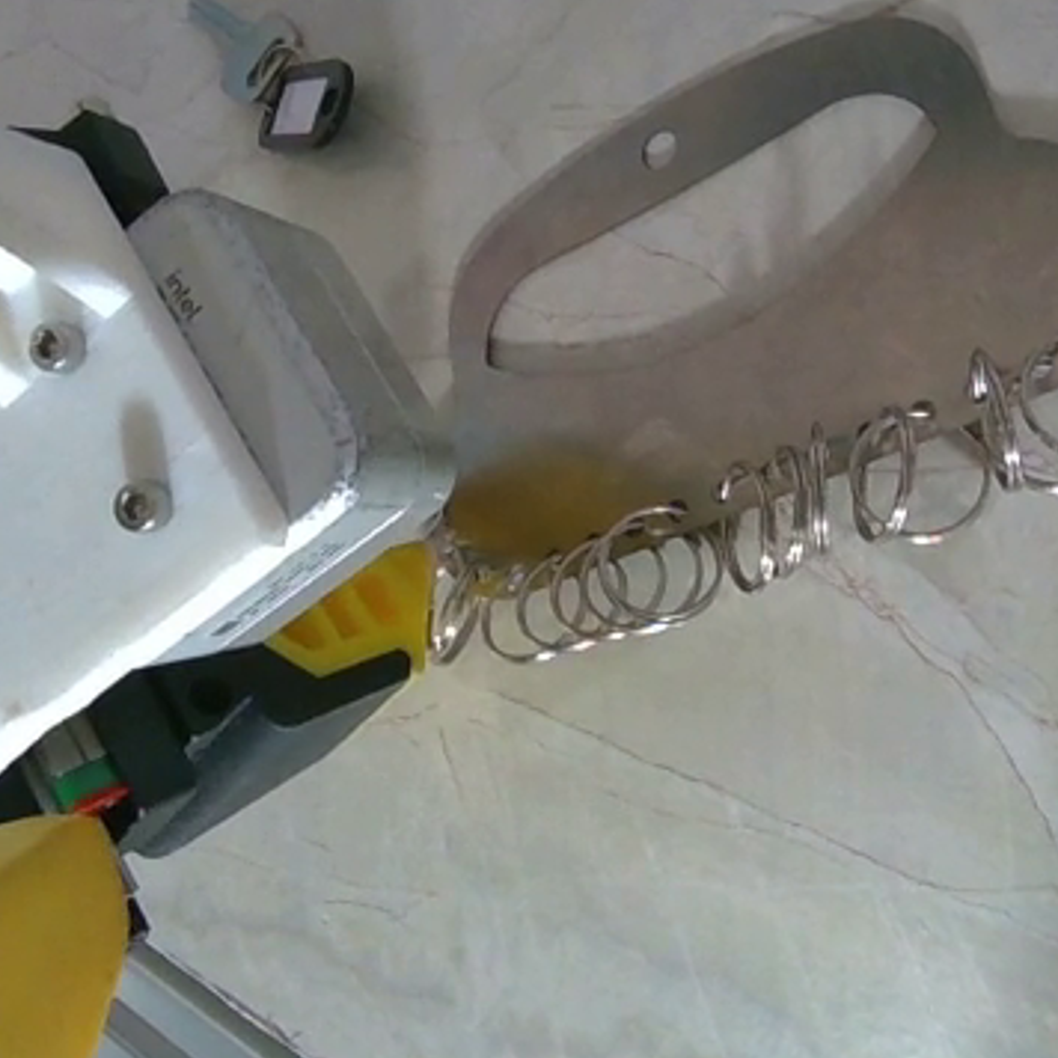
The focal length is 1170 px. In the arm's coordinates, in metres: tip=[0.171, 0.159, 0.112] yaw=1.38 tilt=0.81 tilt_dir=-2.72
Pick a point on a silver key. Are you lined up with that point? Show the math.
Silver key: pixel (260, 46)
Going straight down, the gripper lands at: (1043, 760)
Offset right in the image ≈ -0.187 m
Offset up in the image ≈ 0.172 m
Image right, in the arm's axes = (cos(yaw), sin(yaw)) = (cos(1.38), sin(1.38)) = (0.190, 0.982)
Image up, in the arm's axes = (-sin(yaw), cos(yaw)) = (-0.982, 0.190)
Move = offset right × image right + offset up × image up = -0.187 × (0.190, 0.982) + 0.172 × (-0.982, 0.190) = (-0.204, -0.151) m
Goal = tip + move = (0.171, 0.159) + (-0.204, -0.151) = (-0.033, 0.008) m
Distance to move = √((-0.204)² + (-0.151)²) = 0.254 m
Lined up (within 0.02 m)? 0.254 ≥ 0.02, so no
